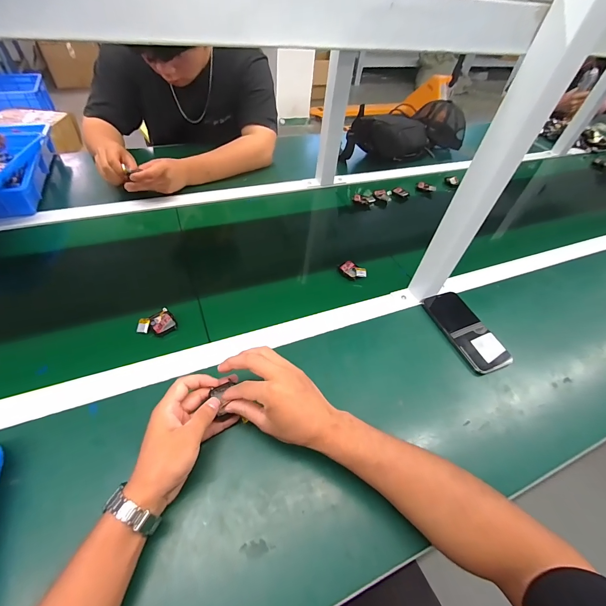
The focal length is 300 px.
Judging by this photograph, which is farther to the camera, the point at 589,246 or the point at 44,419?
the point at 589,246

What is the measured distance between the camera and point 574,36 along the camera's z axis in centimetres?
28.4

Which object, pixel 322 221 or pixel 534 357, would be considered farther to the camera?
pixel 322 221

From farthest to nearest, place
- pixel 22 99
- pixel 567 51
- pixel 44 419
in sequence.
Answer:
pixel 22 99 → pixel 44 419 → pixel 567 51

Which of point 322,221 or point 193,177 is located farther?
point 322,221

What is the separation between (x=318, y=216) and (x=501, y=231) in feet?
2.938

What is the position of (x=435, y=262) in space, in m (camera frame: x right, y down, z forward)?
(0.221, -0.068, 0.507)

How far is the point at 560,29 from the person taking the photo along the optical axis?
291 mm

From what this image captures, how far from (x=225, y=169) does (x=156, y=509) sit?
2.333ft

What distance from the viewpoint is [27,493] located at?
325 mm

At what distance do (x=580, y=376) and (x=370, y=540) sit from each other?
42.0 centimetres

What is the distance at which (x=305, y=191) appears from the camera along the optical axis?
32.41 inches

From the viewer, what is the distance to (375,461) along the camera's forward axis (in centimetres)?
32.0

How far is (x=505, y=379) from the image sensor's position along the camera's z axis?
48.2 cm

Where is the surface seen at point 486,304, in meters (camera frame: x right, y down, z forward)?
(0.367, 0.002, 0.608)

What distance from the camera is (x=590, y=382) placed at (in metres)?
0.478

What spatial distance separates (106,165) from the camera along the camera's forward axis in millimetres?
638

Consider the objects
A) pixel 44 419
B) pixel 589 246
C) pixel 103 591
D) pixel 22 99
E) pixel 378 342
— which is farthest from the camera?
pixel 22 99

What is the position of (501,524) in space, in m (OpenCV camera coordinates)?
(0.187, 0.209, 0.287)

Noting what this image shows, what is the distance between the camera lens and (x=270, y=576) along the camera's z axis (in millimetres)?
309

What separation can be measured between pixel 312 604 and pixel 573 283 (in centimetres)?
72.2

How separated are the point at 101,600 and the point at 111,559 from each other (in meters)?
0.026

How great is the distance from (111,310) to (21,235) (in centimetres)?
39.5
